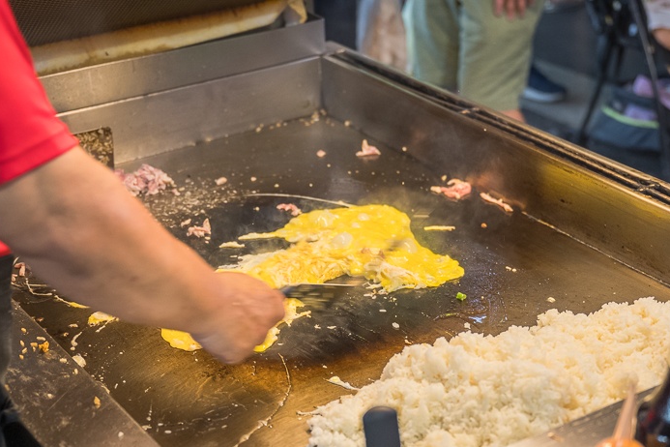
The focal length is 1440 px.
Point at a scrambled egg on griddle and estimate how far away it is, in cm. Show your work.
Pixel: (339, 256)
Edge pixels: (162, 332), (452, 259)
Size in the image = √((452 - 162)² + (332 - 259)²) = 299 px
Physical size ≈ 41.5 cm
Distance from the camera = focal length · physical size / size in the image = 1440 · 41.5 / 299 = 199.9 cm
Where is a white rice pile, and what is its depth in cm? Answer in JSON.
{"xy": [493, 391], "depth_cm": 159.0}
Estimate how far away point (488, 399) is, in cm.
158.4
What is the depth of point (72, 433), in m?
1.580
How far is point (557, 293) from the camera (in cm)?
188.6
